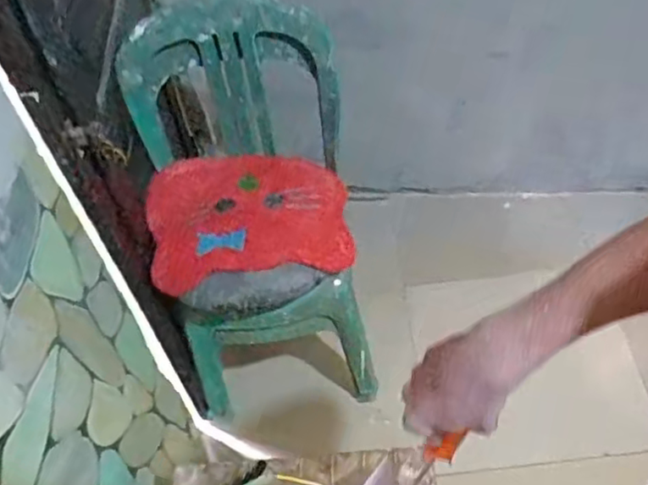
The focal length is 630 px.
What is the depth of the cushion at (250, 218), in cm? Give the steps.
Edge pixels: (147, 227), (347, 197)
Real size ~ 40.8 cm
Size in the image = sqrt((347 - 147)**2 + (227 - 197)**2) = 202 px
Depth = focal length * real size / size in the image = 630 * 40.8 / 202 = 127.2 cm
